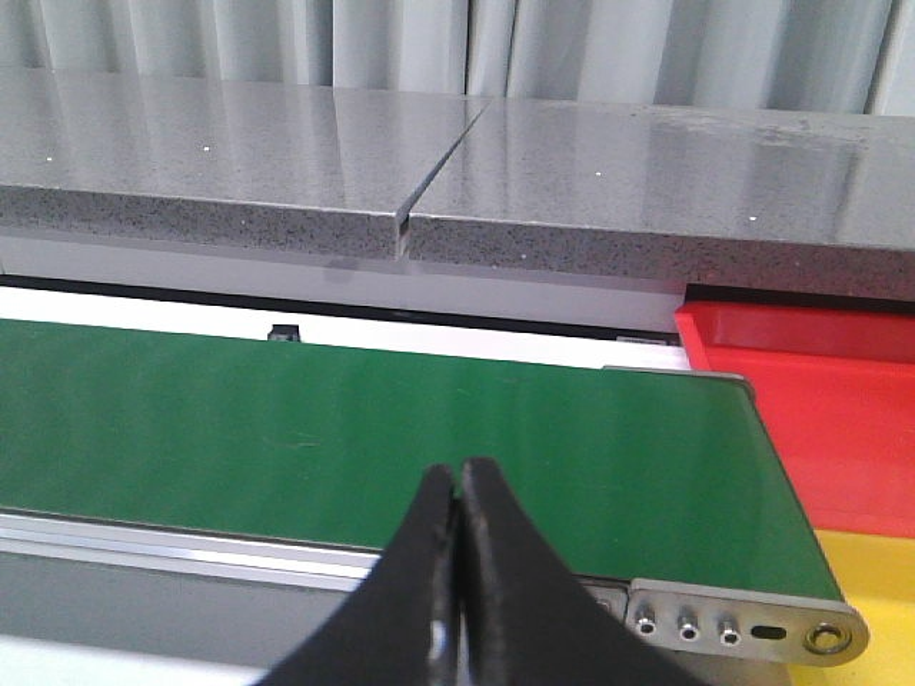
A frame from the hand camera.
gripper lateral delta to the red tray at <815, 415> (cm; use signs: + is right) ... 23.9
gripper approach offset of the red tray at <815, 415> (cm) ... 31.8
